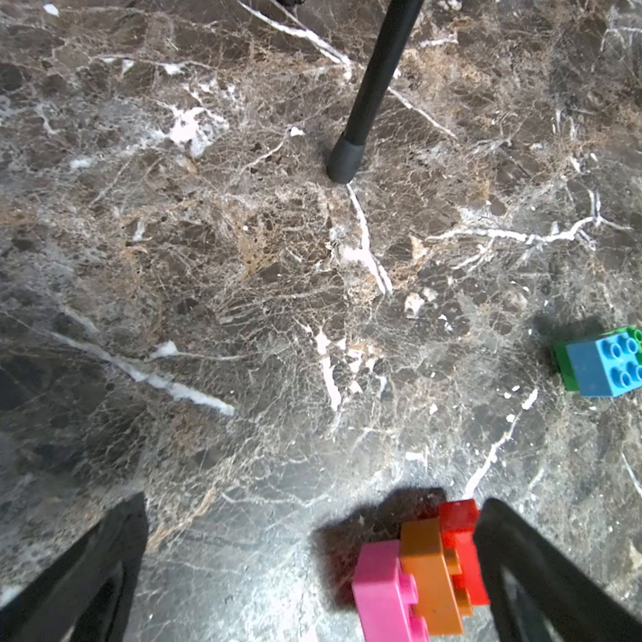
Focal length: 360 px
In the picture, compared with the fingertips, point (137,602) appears lower.
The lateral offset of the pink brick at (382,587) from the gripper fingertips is 3.2 centimetres right.
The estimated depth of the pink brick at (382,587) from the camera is 14.7 centimetres.
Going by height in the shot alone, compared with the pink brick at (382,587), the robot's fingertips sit higher.
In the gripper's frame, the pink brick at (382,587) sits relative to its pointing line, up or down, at 7.2 centimetres down.
